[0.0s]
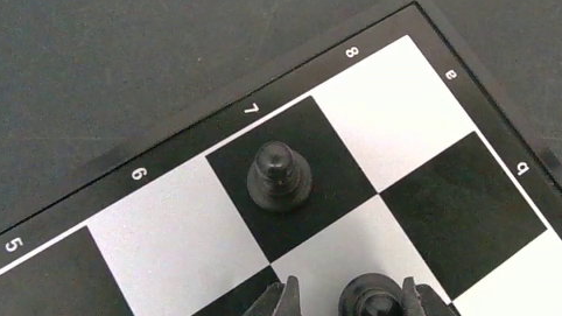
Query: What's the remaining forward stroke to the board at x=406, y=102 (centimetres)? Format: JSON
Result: {"estimate_cm": 4.5}
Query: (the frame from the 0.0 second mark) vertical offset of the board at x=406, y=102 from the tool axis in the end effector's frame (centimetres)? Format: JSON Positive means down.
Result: {"down_cm": -3.0}
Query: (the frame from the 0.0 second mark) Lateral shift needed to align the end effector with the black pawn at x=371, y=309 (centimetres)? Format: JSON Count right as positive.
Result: {"right_cm": 0.4}
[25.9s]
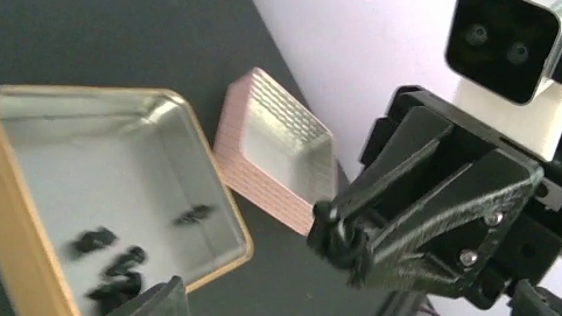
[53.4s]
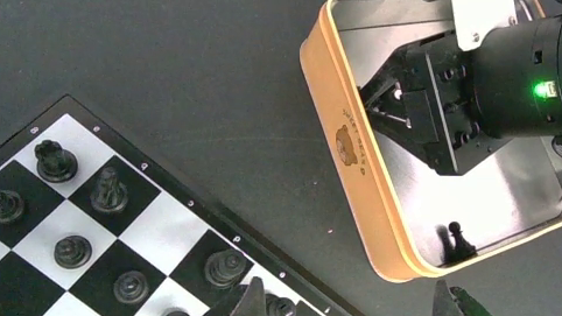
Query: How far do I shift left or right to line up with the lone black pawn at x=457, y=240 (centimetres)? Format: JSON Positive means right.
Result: {"right_cm": 7.0}
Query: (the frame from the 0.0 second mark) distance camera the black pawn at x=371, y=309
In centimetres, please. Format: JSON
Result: {"estimate_cm": 8.8}
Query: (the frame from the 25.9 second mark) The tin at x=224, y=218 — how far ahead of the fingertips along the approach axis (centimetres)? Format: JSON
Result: {"estimate_cm": 30.4}
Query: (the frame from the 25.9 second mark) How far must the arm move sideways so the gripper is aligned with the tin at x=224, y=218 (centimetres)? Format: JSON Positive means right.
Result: {"right_cm": -12.7}
